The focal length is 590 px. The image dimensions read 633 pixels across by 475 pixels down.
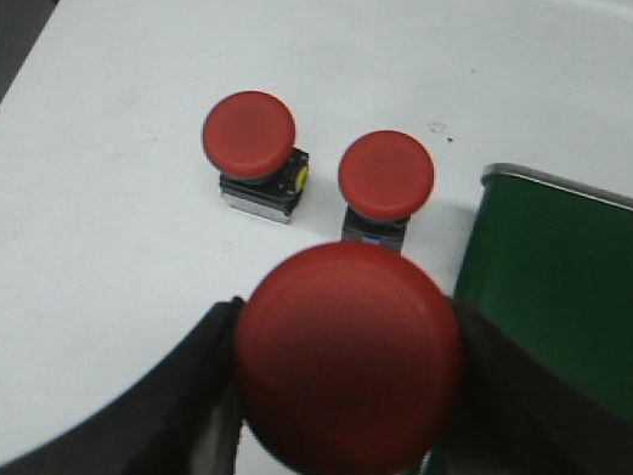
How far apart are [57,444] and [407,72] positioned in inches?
11.41

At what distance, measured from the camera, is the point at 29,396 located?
29.1cm

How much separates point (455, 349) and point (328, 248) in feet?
0.093

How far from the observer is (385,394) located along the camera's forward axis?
0.329 ft

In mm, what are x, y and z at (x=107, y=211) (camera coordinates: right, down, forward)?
(-108, -13, 312)

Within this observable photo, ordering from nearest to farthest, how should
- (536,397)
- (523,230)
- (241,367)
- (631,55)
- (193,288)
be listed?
(536,397) → (241,367) → (523,230) → (193,288) → (631,55)

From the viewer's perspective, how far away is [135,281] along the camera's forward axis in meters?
0.302

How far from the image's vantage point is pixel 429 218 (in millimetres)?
304

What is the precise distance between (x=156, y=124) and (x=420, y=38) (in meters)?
0.155

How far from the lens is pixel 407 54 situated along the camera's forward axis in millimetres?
329

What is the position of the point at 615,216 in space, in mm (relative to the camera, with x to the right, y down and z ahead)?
(116, -8, 229)

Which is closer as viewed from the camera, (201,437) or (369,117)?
(201,437)

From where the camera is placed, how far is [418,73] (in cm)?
32.5

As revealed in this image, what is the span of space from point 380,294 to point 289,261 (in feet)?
0.059

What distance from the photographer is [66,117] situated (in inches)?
12.90

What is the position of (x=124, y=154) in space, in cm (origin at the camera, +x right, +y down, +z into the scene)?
(-10.2, -4.4, 32.0)

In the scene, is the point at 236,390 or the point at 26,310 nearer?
the point at 236,390

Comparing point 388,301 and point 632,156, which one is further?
point 632,156

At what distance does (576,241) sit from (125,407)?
0.193m

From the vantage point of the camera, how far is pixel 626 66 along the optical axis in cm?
32.1

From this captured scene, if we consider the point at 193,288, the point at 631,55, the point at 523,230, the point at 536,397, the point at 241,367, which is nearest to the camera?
the point at 536,397

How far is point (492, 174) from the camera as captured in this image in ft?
0.788

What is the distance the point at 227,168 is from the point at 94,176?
4.52 inches
